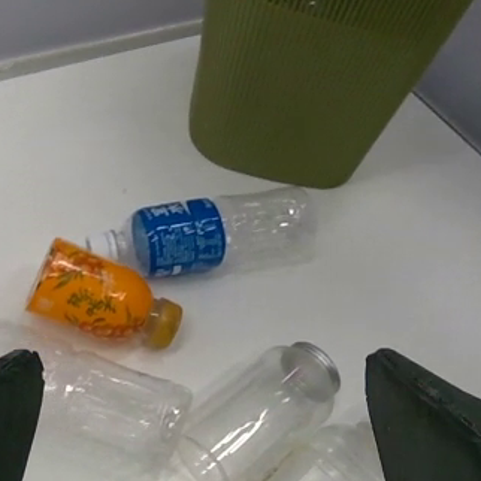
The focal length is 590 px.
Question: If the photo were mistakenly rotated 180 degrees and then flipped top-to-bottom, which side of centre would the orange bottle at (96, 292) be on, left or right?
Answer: right

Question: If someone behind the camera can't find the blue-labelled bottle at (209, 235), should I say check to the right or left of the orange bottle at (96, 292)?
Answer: right

